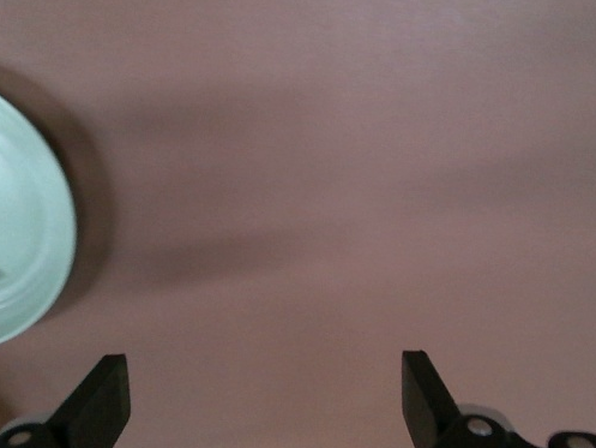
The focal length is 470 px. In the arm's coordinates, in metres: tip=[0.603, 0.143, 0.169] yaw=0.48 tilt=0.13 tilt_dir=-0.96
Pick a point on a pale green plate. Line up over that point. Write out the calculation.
Pale green plate: at (32, 248)
Spot straight below the gripper: (275, 213)
Offset right in the image ≈ -0.169 m
Offset up in the image ≈ -0.020 m
Image right, in the arm's axes = (cos(yaw), sin(yaw)) = (cos(0.48), sin(0.48)) = (0.887, 0.462)
Image up, in the arm's axes = (-sin(yaw), cos(yaw)) = (-0.462, 0.887)
Move = offset right * image right + offset up * image up = -0.169 * (0.887, 0.462) + (-0.020) * (-0.462, 0.887) = (-0.141, -0.096) m
New position = tip + move = (0.603, 0.143) + (-0.141, -0.096) = (0.462, 0.047) m
Length of the move = sqrt((-0.141)^2 + (-0.096)^2) = 0.171 m
Lined up before the move (within 0.02 m)? 0.171 >= 0.02, so no
